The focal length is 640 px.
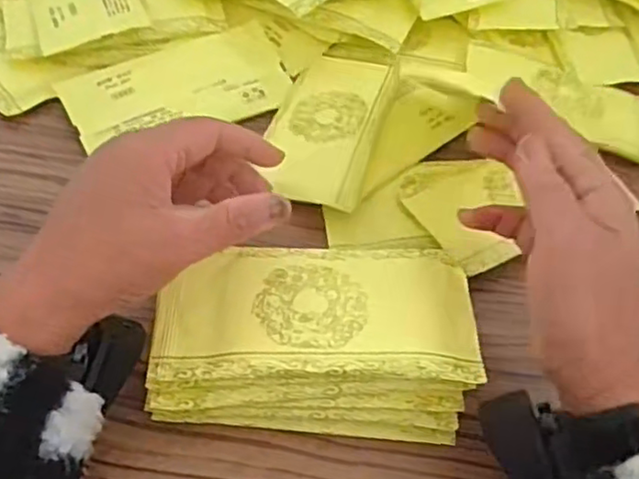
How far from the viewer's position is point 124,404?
14.80 inches

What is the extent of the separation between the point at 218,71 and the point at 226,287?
0.23 meters

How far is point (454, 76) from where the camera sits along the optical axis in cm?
53.2

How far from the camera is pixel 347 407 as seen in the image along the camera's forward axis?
1.149 ft

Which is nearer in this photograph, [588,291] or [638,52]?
[588,291]

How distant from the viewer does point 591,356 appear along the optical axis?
28.7 centimetres

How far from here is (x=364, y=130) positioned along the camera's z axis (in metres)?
0.48

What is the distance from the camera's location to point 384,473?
1.147 ft

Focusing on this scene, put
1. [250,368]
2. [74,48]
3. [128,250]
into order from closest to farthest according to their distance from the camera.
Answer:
[128,250], [250,368], [74,48]

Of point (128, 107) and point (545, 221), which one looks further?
point (128, 107)

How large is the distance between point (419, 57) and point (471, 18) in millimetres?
59

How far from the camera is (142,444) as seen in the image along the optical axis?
1.170ft

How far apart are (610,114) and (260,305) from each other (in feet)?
1.11

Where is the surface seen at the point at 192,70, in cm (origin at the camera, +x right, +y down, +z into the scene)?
(-10.0, -13.2, 51.3)

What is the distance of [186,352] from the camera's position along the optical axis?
33.3 centimetres

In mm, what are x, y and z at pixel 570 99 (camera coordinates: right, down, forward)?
(195, -108, 513)

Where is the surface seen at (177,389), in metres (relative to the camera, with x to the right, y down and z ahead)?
(-0.075, 0.080, 0.336)

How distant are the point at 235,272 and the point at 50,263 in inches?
4.44

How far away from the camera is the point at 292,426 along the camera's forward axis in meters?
0.36

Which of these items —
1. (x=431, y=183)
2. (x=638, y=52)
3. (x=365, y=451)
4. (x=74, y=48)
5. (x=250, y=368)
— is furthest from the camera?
(x=638, y=52)

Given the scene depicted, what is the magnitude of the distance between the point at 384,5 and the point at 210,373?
1.195 ft

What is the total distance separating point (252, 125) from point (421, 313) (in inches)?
9.04

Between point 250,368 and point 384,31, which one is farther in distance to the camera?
point 384,31
